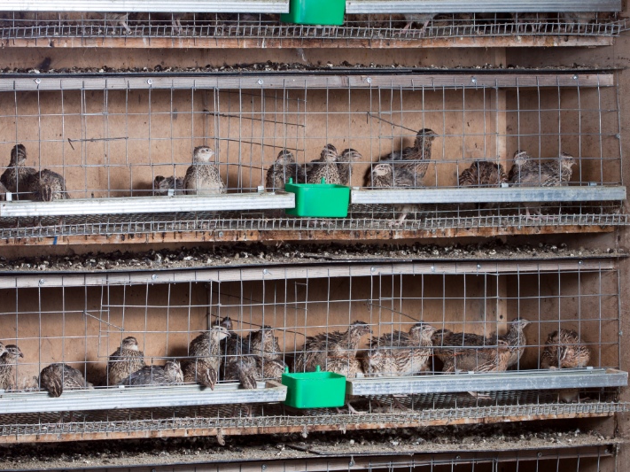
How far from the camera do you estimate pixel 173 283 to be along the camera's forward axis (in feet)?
36.1

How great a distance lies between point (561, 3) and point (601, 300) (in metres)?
1.67

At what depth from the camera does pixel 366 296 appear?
1156cm

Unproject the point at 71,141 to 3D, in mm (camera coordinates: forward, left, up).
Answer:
(10699, 1337, 520)

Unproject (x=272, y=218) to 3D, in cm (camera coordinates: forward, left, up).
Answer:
(1008, 22, 9)

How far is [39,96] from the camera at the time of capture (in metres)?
10.7

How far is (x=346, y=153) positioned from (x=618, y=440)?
2151mm

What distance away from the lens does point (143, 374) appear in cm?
980

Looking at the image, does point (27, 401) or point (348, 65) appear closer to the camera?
point (27, 401)

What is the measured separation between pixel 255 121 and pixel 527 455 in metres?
2.51

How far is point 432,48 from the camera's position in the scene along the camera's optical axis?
37.7ft

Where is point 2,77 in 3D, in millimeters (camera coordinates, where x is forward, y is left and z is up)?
(9505, 1524, 773)

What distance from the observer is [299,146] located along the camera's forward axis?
1145 cm

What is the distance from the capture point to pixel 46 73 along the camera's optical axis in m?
9.63

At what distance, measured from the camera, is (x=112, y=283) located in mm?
9487

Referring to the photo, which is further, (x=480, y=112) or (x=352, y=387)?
(x=480, y=112)

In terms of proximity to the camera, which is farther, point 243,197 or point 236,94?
point 236,94

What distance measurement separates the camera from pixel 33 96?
10.7 meters

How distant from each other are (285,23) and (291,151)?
1.69m

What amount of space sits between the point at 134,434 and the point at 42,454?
0.81m

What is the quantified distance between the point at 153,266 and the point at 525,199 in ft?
6.26
